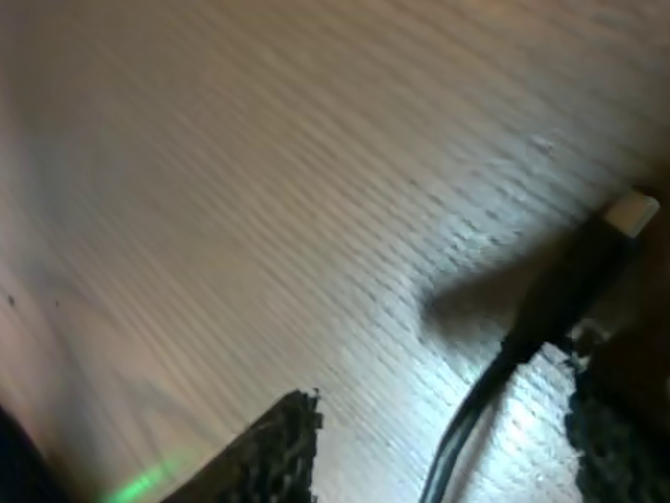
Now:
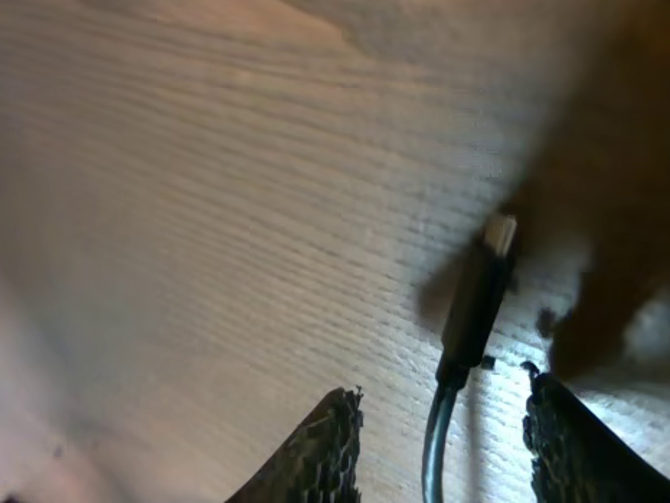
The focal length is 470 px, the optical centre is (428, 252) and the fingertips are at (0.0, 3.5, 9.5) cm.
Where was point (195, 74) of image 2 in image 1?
out of view
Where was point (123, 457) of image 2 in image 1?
[81, 323]
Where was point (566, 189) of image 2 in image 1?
out of view
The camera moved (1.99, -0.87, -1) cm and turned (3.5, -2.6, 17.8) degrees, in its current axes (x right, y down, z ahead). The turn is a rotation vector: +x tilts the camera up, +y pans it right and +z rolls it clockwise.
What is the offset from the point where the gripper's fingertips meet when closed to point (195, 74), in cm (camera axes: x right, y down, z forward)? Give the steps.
In image 1: out of view, so can't triangulate
Depth by eye ≈ 11.1 cm
Right of the camera = (x - centre x) · depth / focal length = (195 - 428) · 11.1 / 470 = -5.5 cm
Down from the camera = (y - centre y) · depth / focal length = (74 - 252) · 11.1 / 470 = -4.2 cm
Offset = (right, down, depth) - fingertips = (-5.5, -4.2, 11.1) - (0.0, 3.5, 9.5) = (-5.5, -7.7, 1.6) cm
Between the fingers? no
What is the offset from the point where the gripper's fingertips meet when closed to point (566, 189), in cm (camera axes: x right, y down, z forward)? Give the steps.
In image 1: out of view, so can't triangulate
Depth by eye ≈ 8.2 cm
Right of the camera = (x - centre x) · depth / focal length = (566 - 428) · 8.2 / 470 = 2.4 cm
Down from the camera = (y - centre y) · depth / focal length = (189 - 252) · 8.2 / 470 = -1.1 cm
Offset = (right, down, depth) - fingertips = (2.4, -1.1, 8.2) - (0.0, 3.5, 9.5) = (2.4, -4.6, -1.3) cm
Between the fingers? no
